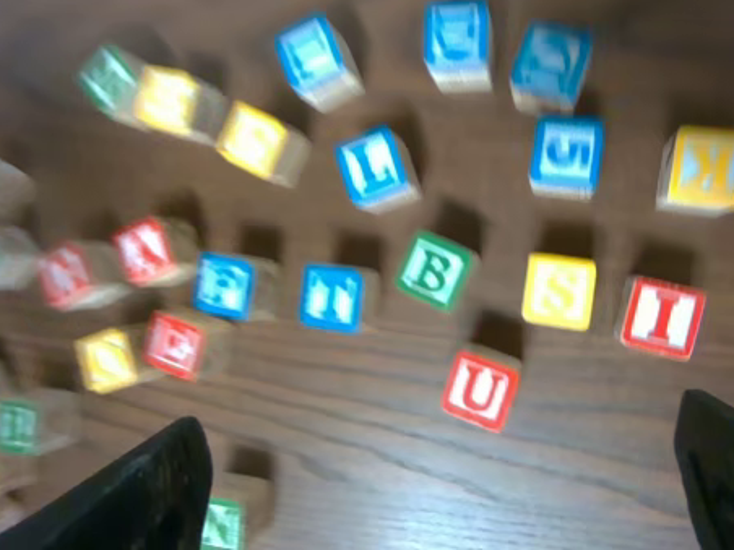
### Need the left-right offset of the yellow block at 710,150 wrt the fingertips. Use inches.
right by 4.8 inches

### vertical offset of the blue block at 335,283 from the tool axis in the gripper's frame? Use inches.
down by 2.0 inches

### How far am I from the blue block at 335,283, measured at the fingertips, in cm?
17.6 centimetres

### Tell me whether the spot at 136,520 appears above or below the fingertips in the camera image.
below

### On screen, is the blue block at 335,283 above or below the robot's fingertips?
above

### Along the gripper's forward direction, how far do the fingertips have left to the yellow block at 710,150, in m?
0.154 metres

